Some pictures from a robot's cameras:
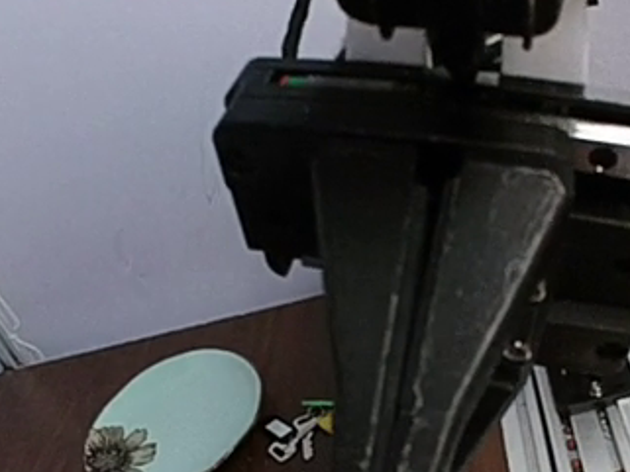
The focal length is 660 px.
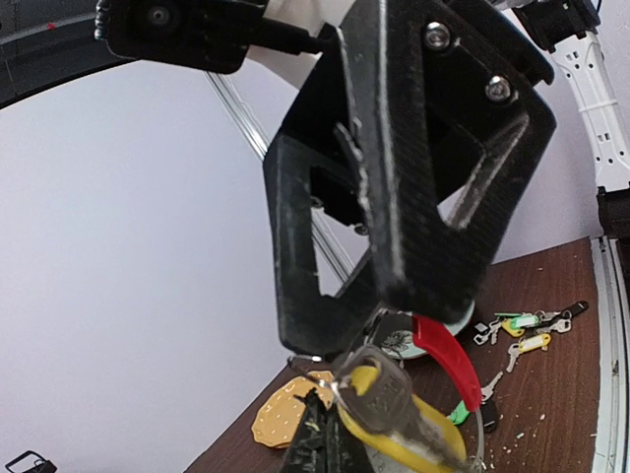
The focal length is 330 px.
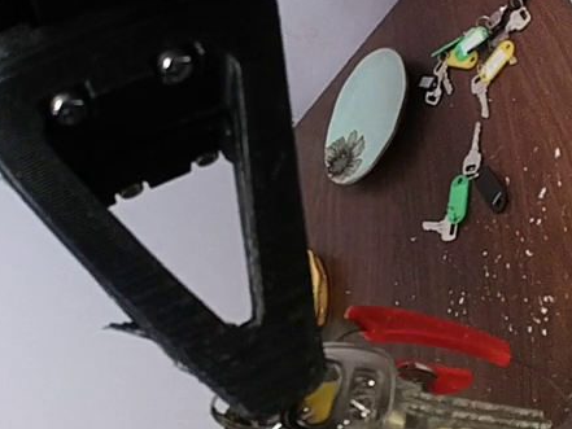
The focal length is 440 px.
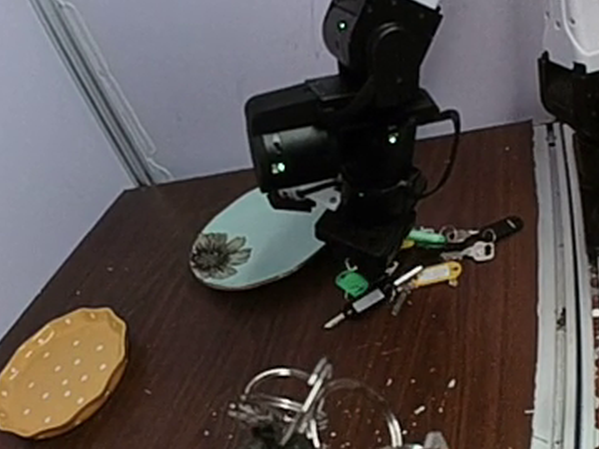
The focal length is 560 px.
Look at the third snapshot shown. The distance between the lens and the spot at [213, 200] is 877 mm.
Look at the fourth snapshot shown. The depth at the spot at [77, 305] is 725 mm.
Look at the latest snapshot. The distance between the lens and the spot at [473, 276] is 502 mm.
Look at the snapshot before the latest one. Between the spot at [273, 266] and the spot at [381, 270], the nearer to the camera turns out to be the spot at [273, 266].
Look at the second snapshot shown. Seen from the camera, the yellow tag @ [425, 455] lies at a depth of 76 mm.
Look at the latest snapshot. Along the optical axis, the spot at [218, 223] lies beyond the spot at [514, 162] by 107 mm.
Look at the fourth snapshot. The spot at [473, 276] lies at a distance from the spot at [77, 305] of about 519 mm.
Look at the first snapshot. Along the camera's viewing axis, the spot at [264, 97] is 132 mm out.
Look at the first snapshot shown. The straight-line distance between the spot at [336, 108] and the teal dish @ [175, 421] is 565 mm.
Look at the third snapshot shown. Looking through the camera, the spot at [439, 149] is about 432 mm away.
